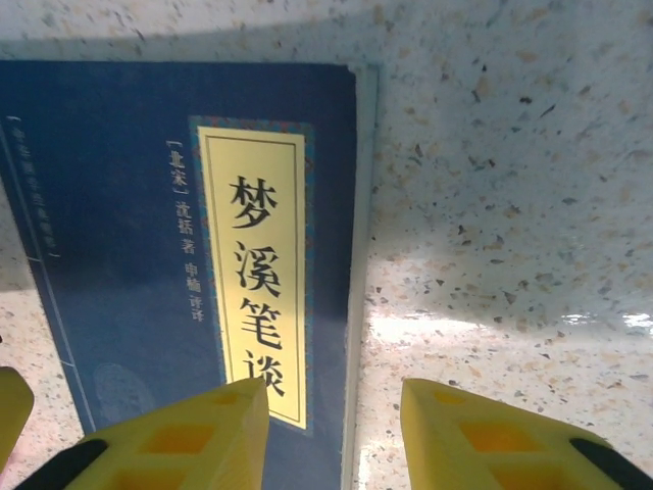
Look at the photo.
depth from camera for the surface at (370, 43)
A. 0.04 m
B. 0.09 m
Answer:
B. 0.09 m
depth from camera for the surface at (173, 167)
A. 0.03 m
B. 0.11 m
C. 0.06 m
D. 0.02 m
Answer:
B. 0.11 m
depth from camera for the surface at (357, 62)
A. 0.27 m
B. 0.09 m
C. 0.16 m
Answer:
B. 0.09 m
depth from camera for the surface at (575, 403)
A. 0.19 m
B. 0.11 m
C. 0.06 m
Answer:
B. 0.11 m
